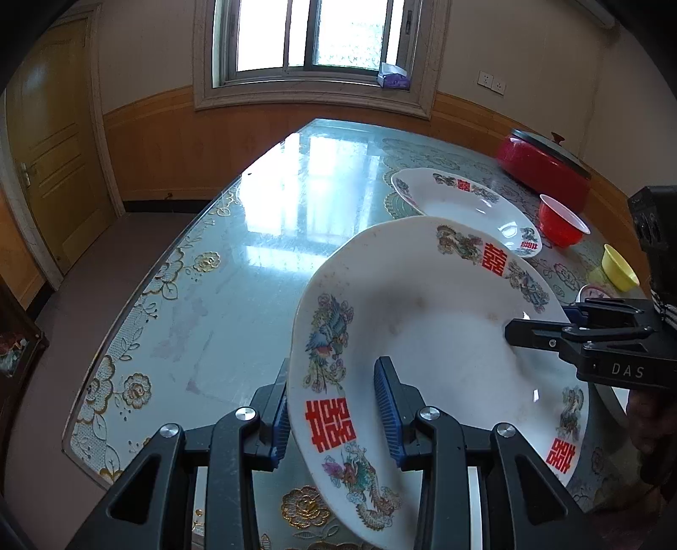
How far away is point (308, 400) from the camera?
9.2 cm

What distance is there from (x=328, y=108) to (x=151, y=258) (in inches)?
55.26

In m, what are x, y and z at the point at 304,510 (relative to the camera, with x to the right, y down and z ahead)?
(-0.017, 0.113, 0.101)

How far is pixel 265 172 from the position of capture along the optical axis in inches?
14.30

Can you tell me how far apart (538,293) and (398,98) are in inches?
55.01

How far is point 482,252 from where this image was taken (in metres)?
0.166

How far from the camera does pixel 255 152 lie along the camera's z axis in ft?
4.505

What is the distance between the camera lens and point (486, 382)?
0.478ft

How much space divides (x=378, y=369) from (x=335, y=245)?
15.7cm

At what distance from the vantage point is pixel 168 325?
0.168 metres

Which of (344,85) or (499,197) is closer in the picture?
(499,197)

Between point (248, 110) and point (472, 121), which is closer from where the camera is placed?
point (472, 121)

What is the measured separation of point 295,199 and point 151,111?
6.181 ft

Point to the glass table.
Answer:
[262, 262]

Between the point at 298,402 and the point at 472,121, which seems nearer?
the point at 298,402

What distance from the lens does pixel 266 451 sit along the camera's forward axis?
68 millimetres

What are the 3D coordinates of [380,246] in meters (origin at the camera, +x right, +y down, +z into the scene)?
(0.026, -0.029, 0.152)

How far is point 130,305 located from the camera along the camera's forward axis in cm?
17.5
